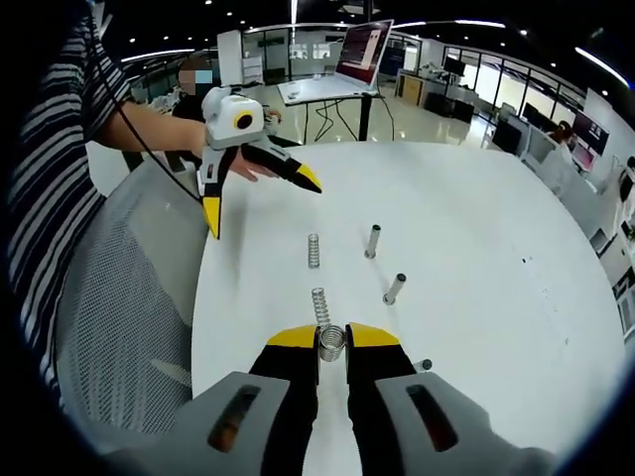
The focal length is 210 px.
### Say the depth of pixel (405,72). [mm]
Around 3704 millimetres.

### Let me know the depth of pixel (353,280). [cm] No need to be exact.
Depth: 28 centimetres.

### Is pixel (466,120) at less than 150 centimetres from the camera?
No.

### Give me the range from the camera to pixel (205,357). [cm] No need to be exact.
About 20 centimetres.

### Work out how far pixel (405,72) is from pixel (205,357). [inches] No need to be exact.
About 227 inches.

